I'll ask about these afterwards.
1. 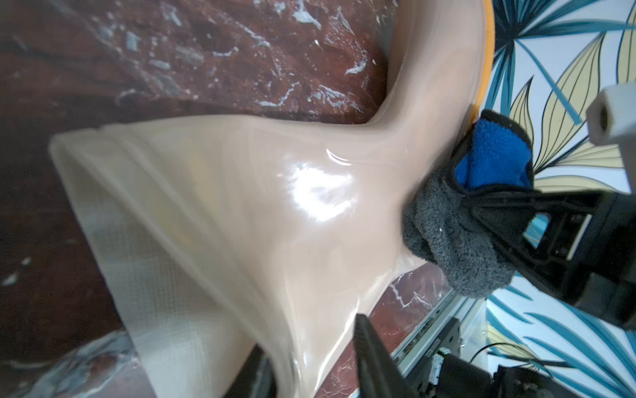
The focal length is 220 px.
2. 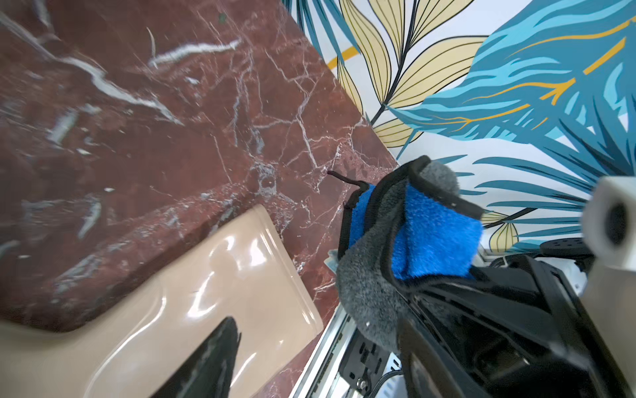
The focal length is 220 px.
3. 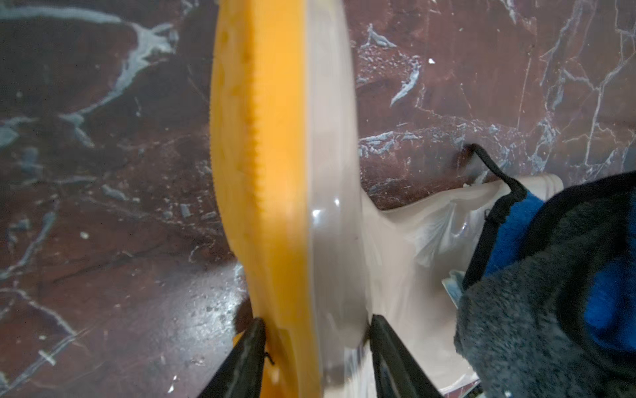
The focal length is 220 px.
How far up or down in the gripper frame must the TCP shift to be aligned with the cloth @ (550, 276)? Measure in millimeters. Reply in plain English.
From the hand camera's perspective, the cloth @ (550, 276) is offset from the gripper centerline by 17 mm up.
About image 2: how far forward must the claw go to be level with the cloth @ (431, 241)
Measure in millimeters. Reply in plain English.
The approach-axis offset between the TCP and the cloth @ (431, 241) is 41 mm.
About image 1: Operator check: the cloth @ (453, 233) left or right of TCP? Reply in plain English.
The lateral correction needed for the cloth @ (453, 233) is to the right.
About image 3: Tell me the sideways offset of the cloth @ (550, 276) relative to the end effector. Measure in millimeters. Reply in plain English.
The side-to-side move that centers the gripper on the cloth @ (550, 276) is 100 mm right.
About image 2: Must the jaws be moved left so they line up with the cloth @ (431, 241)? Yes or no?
no
